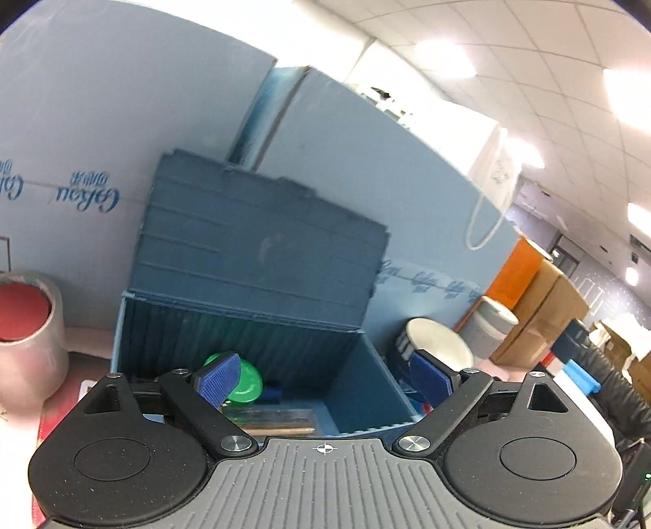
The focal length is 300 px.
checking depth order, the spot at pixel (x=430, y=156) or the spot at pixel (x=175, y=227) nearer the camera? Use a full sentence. Of the spot at pixel (x=430, y=156) and the spot at pixel (x=175, y=227), the one in front from the camera's view is the spot at pixel (x=175, y=227).
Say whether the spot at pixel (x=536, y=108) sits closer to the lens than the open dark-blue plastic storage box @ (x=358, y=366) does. no
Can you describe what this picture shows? A gripper is in front of an open blue box with a few items inside, with large blue-grey boxes behind it and other containers and cartons around it under a ceiling with bright lights.
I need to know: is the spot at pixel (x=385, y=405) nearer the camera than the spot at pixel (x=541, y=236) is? yes
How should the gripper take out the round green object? Reach in from above through the open top and grip it gently by its edges, without bumping the raised flap.
